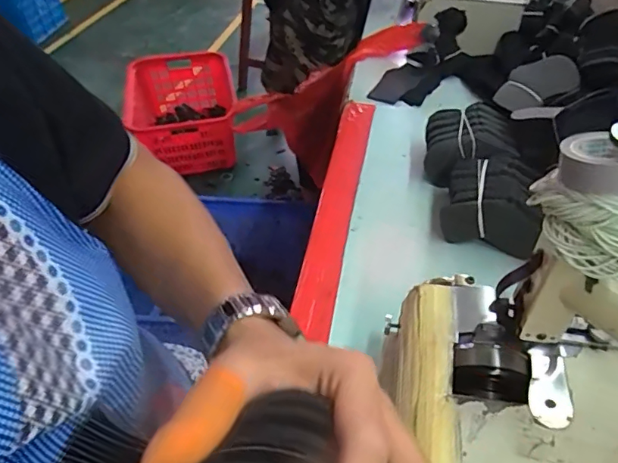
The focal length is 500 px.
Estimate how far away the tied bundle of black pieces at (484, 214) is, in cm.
71.6
